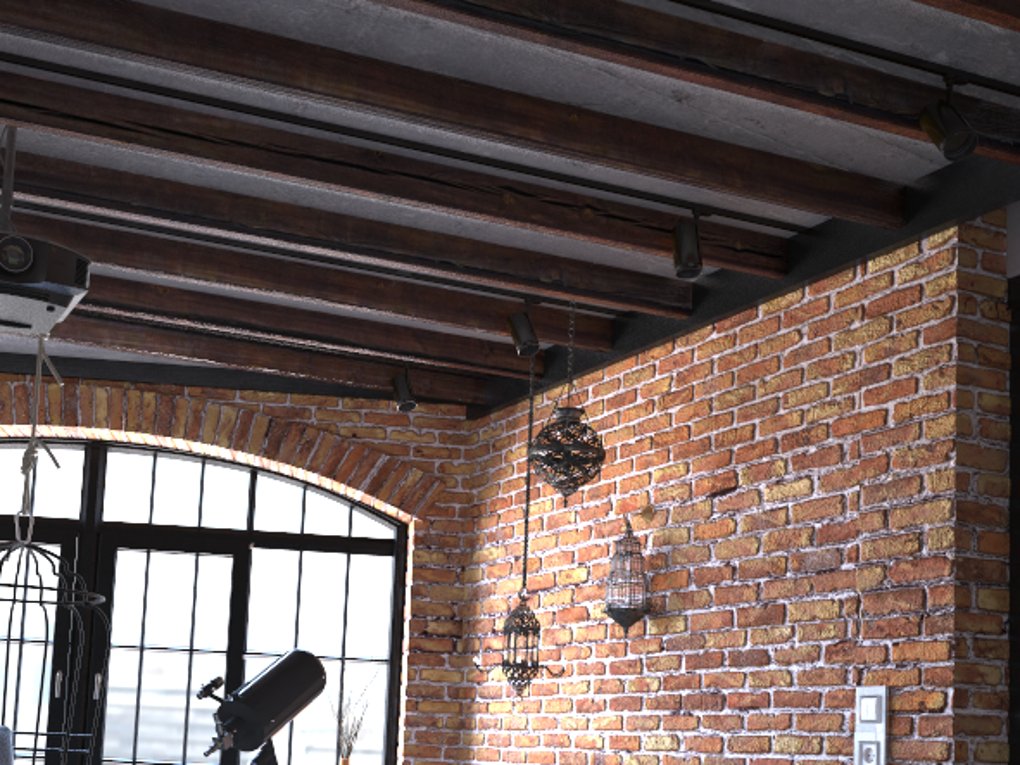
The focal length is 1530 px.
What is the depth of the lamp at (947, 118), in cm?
356.7
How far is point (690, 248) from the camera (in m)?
4.473
